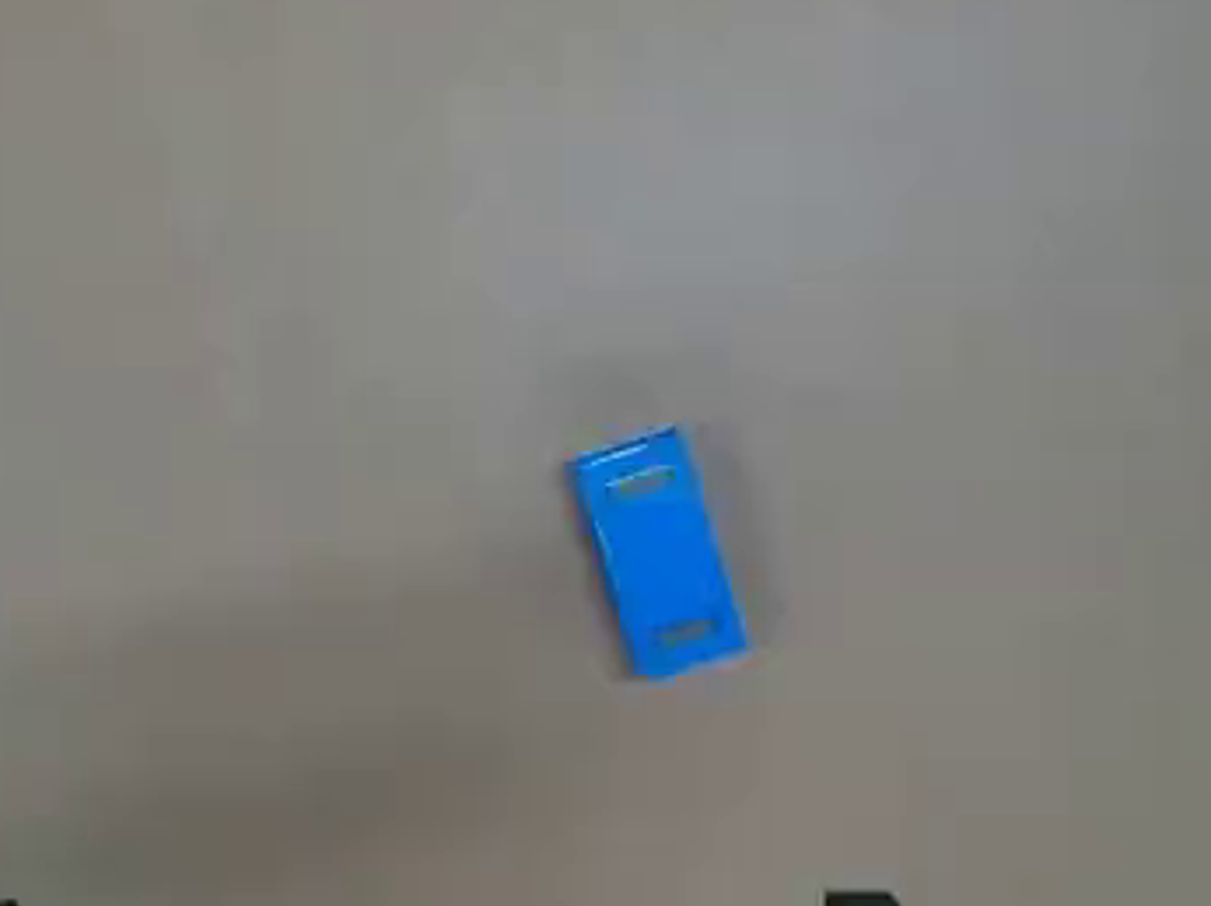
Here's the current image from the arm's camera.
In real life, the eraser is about 11.0 cm long.
